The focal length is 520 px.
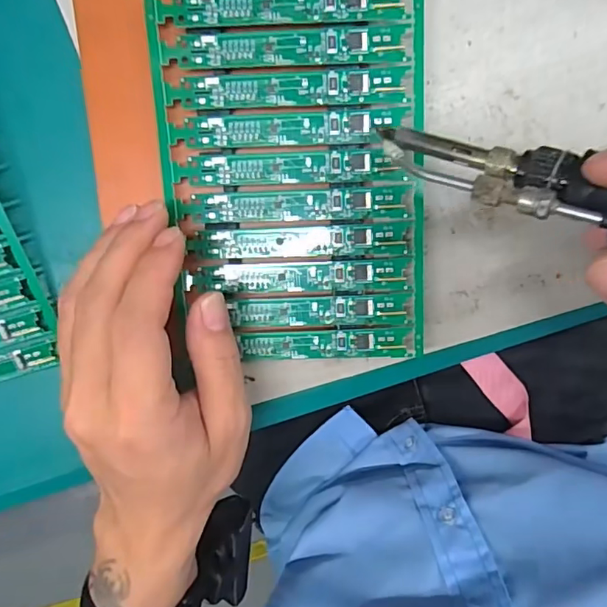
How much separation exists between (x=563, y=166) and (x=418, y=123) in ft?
0.25

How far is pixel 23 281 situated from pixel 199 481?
0.13 metres

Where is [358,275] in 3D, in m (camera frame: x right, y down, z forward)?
(0.027, -0.013, 0.250)

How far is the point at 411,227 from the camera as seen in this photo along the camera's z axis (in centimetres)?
24.4

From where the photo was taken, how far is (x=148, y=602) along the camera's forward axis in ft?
0.88

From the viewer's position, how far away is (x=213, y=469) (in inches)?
9.48

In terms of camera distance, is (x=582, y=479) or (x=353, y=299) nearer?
(x=353, y=299)

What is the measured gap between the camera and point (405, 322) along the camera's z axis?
25.1 centimetres

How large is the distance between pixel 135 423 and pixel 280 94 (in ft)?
0.51

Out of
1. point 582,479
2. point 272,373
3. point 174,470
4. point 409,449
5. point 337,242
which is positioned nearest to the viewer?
point 174,470

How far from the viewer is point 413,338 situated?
251 mm

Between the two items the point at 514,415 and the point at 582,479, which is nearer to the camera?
the point at 582,479

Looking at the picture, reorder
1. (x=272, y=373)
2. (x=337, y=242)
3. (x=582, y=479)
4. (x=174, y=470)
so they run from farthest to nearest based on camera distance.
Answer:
(x=582, y=479) → (x=272, y=373) → (x=337, y=242) → (x=174, y=470)

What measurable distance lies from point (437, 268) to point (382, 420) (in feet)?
0.78

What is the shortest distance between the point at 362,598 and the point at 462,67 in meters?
0.31

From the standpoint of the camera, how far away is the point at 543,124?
0.819 feet

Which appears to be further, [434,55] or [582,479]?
[582,479]

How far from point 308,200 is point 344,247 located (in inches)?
1.10

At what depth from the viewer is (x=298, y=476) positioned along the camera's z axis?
46.9 centimetres

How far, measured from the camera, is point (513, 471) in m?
0.35

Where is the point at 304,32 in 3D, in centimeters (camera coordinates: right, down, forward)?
(0.2, -11.8, 23.8)

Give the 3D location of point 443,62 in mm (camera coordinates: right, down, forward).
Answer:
(67, -113, 249)

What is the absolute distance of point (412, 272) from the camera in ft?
0.81
